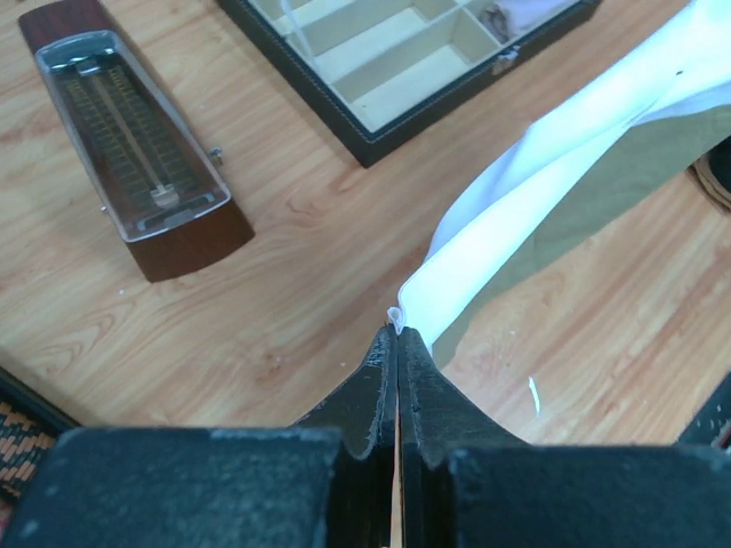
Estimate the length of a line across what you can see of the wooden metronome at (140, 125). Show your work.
Physical size ≈ 5.7 cm
Edges: (82, 160), (174, 106)
Size in the image = √((174 − 82)² + (160 − 106)²) = 107 px
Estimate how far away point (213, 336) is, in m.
0.388
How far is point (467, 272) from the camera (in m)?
0.161
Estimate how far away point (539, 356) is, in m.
0.424
